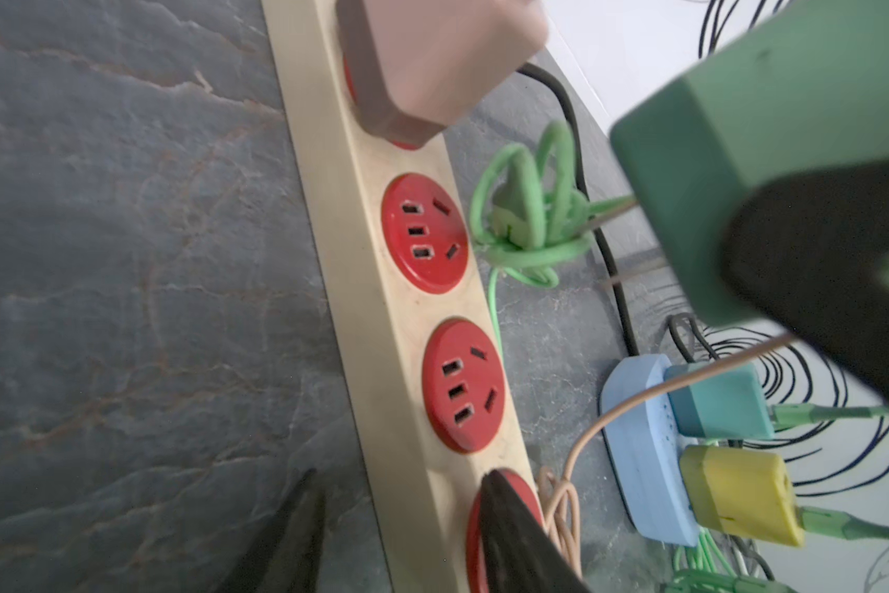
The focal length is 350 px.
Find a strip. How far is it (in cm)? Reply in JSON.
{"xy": [392, 302], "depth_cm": 9.5}
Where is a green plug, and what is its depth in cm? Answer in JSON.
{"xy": [751, 128], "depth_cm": 5.3}
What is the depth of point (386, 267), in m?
0.097
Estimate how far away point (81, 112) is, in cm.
8.2
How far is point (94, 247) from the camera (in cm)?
7.8
